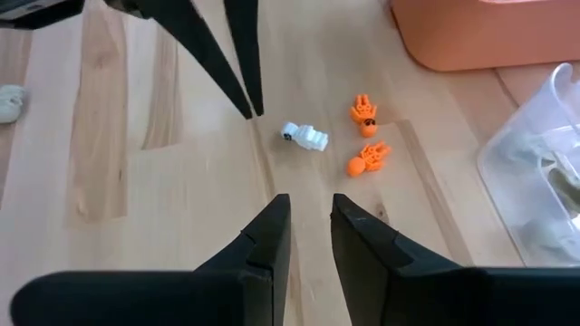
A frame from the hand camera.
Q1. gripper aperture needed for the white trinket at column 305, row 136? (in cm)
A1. 1.7cm

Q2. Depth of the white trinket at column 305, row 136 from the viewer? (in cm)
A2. 21.1cm

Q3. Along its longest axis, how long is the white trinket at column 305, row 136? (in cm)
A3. 3.4cm

